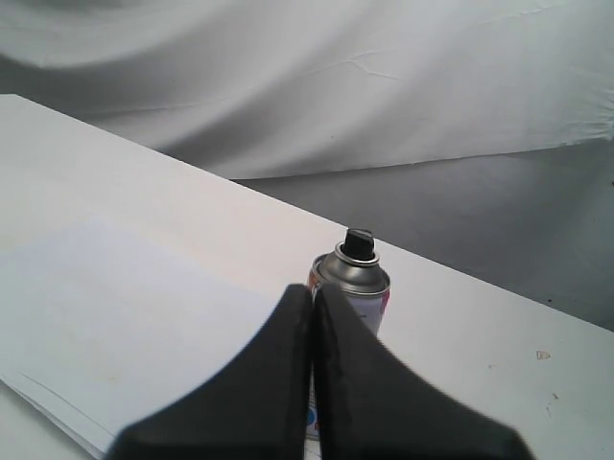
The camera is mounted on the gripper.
<question>camera distance: point column 80, row 357 less than point column 221, row 153?</question>
<answer>Yep.</answer>
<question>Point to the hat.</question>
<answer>Not in frame.</answer>
<question>What's the range from the camera to the can (centimetres)? Digits only.</question>
<answer>33.4</answer>
